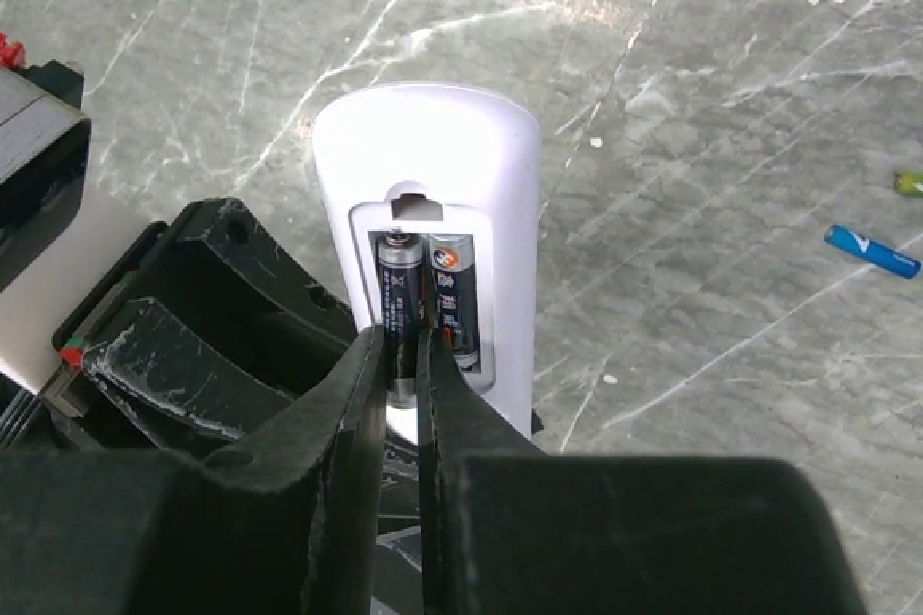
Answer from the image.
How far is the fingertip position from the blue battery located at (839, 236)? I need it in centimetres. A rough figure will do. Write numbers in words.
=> twenty-seven centimetres
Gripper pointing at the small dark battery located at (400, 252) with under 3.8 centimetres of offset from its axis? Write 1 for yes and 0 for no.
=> 1
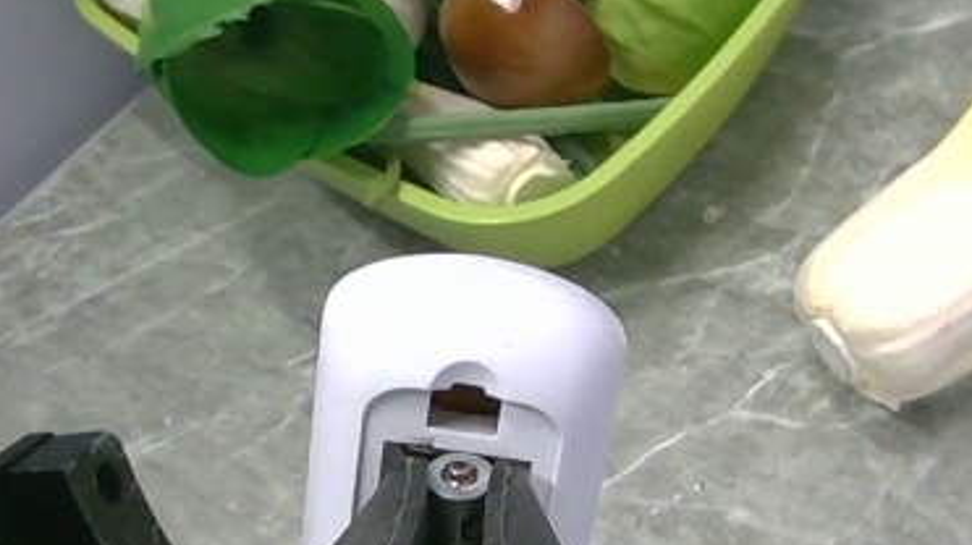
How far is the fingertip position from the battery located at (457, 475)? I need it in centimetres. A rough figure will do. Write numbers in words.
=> one centimetre
